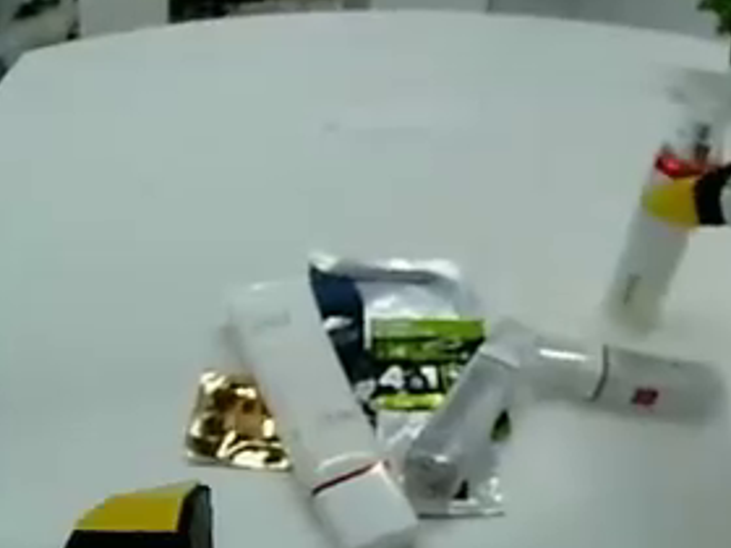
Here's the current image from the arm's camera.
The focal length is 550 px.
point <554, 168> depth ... 21.8 inches
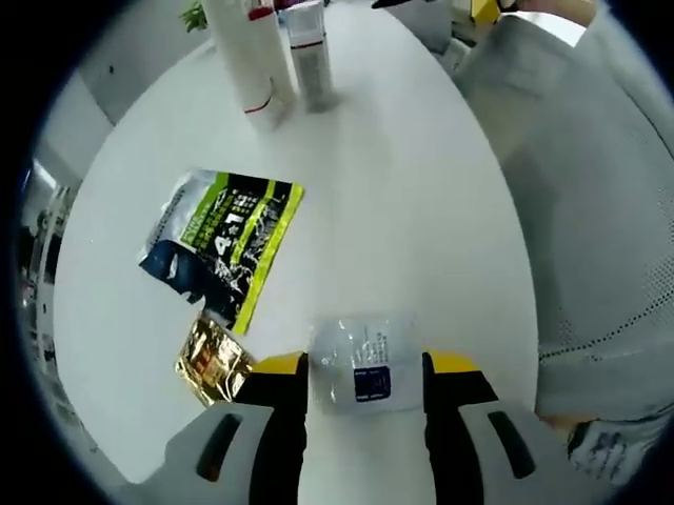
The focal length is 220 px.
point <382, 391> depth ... 4.7 inches
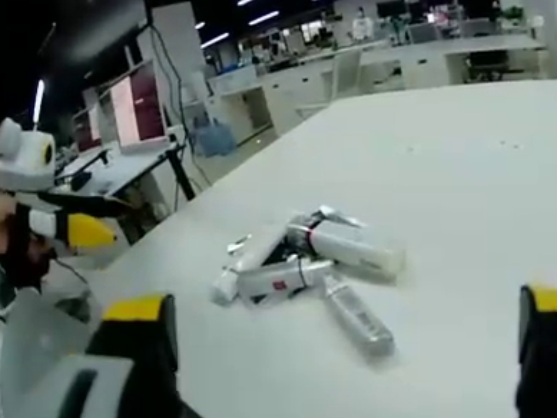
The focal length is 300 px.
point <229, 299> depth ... 15.1 inches
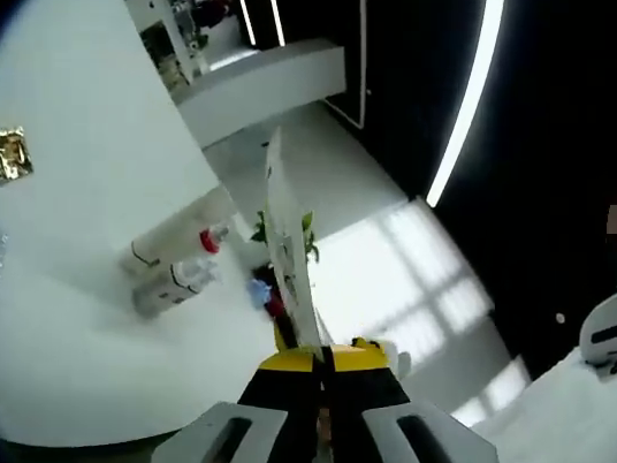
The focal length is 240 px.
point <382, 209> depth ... 107.6 inches
